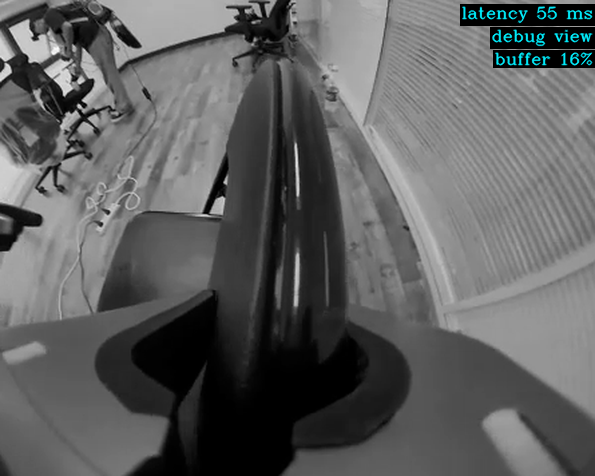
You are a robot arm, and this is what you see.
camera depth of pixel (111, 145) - 4.1 feet.
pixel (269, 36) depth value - 4.7 feet.
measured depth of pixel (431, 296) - 2.8 feet.
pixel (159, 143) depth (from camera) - 4.0 feet.
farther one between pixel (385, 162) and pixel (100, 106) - Pixel (100, 106).
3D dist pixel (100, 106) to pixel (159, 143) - 6.9 feet.
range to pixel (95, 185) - 3.4 feet.
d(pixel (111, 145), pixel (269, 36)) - 6.4 feet.
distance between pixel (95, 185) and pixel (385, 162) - 6.7 feet.
